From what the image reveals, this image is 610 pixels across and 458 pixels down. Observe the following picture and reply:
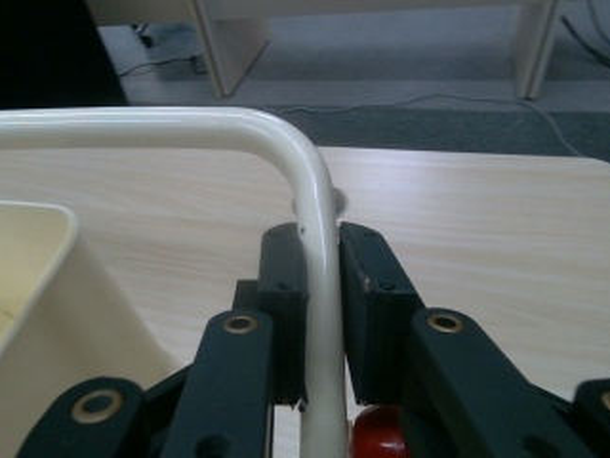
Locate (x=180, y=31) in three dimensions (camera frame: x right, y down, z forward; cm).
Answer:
(-72.3, -114.1, 234.5)

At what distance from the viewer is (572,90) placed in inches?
60.32

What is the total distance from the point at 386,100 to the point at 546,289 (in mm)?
1441

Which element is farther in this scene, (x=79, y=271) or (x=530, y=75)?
(x=530, y=75)

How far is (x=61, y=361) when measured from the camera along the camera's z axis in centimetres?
17.9

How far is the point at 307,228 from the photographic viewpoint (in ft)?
0.294

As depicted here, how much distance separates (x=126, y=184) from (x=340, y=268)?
1.361ft

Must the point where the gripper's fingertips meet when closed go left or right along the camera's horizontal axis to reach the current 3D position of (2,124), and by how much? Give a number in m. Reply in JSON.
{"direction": "left", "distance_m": 0.089}

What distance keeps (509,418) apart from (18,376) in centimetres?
17.9

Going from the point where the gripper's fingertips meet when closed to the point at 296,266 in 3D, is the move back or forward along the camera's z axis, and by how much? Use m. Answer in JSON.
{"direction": "back", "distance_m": 0.033}

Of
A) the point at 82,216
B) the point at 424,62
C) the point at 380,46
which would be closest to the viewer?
the point at 82,216

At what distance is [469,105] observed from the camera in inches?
60.83

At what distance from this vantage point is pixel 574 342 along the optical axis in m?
0.275

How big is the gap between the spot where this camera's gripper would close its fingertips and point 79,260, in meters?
0.132

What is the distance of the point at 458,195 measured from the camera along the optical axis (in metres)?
0.374

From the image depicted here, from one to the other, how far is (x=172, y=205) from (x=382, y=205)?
20.7cm

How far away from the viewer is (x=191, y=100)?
1.814 metres

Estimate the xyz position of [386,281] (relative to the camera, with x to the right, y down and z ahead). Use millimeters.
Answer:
(14, 9, 75)

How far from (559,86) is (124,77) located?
193.4 centimetres

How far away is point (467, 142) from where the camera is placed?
55.23 inches

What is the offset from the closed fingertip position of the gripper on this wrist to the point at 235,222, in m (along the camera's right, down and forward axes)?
(-0.067, -0.013, 0.273)

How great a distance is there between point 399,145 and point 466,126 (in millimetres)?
246

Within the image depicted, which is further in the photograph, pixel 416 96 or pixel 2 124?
pixel 416 96

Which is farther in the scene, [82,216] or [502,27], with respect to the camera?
[502,27]

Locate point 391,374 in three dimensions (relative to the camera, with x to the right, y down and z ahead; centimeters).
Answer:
(1.5, 2.5, 7.3)

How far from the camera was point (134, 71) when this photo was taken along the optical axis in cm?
209.7

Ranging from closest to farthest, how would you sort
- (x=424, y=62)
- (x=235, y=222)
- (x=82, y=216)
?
(x=235, y=222)
(x=82, y=216)
(x=424, y=62)
